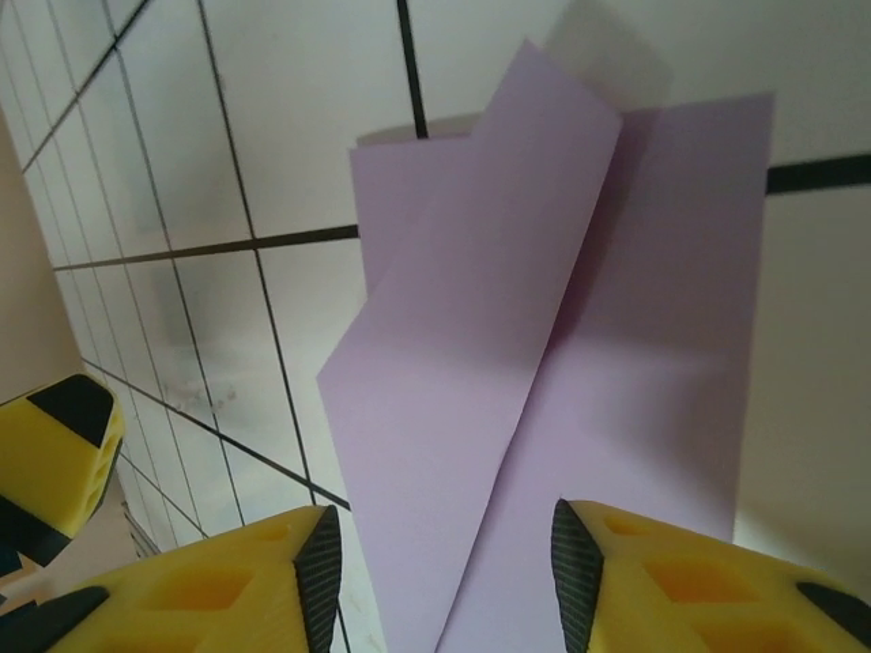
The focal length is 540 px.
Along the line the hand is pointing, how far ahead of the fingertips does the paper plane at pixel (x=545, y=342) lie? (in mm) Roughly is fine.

31 mm

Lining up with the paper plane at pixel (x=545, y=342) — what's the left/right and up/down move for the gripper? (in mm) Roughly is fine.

21 mm right, 21 mm up

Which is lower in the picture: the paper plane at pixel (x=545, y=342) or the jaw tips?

the jaw tips

